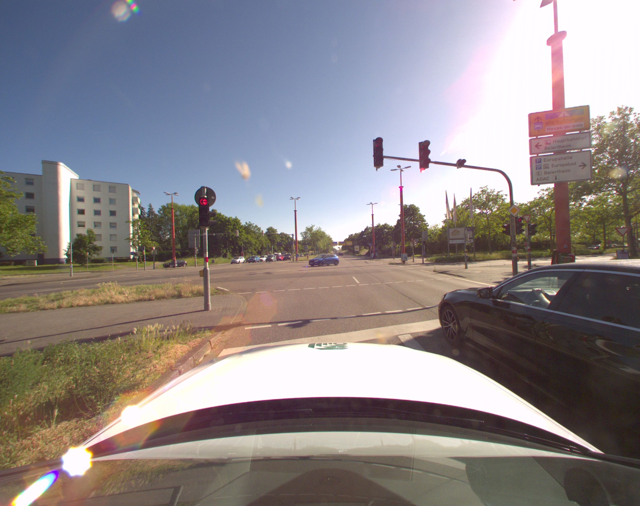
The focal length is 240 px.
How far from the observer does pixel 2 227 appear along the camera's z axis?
33268 mm

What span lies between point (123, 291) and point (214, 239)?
56.7 metres

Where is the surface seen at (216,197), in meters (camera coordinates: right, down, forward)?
(-3.18, -1.58, 7.05)

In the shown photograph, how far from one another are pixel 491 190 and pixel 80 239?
230 feet

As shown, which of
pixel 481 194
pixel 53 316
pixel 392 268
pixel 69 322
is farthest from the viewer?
pixel 481 194

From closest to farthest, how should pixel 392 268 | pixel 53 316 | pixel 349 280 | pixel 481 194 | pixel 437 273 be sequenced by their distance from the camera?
pixel 53 316 < pixel 349 280 < pixel 437 273 < pixel 392 268 < pixel 481 194

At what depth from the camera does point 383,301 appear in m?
7.68

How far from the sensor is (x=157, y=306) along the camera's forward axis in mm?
7553

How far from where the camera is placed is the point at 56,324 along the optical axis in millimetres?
5828

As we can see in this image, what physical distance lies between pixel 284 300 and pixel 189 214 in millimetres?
83914

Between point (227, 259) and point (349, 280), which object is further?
point (227, 259)

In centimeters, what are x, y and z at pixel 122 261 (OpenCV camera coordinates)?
(-4394, 219, 5214)

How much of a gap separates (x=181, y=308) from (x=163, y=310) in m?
0.46

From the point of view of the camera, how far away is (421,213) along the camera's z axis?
67823mm

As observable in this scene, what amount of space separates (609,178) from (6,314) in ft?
129

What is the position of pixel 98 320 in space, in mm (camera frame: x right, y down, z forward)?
(-5737, 1717, 6086)

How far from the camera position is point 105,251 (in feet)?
179

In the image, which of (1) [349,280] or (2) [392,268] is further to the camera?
(2) [392,268]

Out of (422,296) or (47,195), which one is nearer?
(422,296)

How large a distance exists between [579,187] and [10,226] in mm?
71624

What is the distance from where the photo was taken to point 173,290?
9420 millimetres

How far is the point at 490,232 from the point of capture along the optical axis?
3716cm

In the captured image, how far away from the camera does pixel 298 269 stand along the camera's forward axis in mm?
23273
